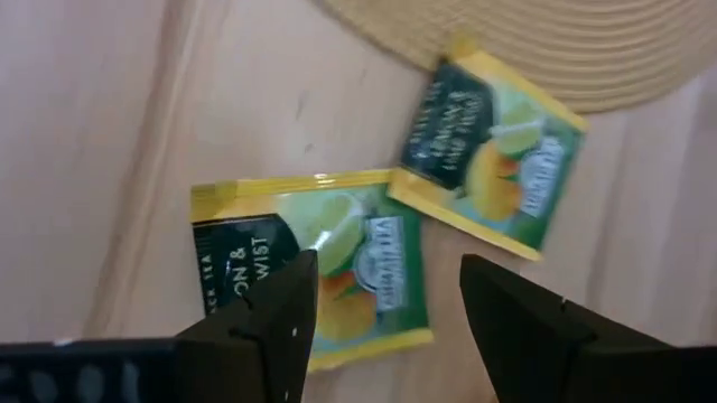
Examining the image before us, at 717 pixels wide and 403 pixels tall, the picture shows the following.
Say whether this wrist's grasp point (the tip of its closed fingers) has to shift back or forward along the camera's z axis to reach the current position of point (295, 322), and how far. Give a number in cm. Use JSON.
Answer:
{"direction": "back", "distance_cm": 3.1}

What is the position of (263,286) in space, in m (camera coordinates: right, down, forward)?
(-0.022, 0.018, 0.080)

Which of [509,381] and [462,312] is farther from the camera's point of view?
[462,312]

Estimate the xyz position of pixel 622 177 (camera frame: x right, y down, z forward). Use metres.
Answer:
(0.124, -0.013, 0.170)

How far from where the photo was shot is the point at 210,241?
111 millimetres

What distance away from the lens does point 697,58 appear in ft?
0.612

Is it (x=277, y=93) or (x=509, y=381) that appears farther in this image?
(x=277, y=93)

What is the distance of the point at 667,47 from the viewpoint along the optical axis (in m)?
0.179

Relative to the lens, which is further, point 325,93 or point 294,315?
point 325,93

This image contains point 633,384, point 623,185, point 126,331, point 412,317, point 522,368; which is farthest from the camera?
point 623,185

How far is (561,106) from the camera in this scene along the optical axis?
6.14 inches

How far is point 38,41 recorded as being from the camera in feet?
0.317

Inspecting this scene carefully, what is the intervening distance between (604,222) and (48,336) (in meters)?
0.211

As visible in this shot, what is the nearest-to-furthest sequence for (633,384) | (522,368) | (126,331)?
(633,384) < (522,368) < (126,331)

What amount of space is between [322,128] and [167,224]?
57 mm

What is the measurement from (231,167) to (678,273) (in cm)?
22.1

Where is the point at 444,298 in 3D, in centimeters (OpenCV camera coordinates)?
(3.1, 3.5, 13.7)

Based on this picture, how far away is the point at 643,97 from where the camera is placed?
17.4 centimetres

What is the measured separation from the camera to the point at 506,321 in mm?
79

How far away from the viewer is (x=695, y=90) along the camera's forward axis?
0.187m

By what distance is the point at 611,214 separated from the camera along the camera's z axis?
168mm

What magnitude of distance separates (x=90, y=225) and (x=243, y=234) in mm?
41

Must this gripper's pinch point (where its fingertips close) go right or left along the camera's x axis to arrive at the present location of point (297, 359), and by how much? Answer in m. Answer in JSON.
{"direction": "left", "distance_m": 0.024}

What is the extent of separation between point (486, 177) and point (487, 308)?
0.217 feet

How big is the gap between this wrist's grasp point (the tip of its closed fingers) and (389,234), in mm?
21

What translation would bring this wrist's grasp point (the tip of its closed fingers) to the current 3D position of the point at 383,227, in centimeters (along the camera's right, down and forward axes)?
(-0.2, -1.1, 1.9)

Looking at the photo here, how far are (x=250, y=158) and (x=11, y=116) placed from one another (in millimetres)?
61
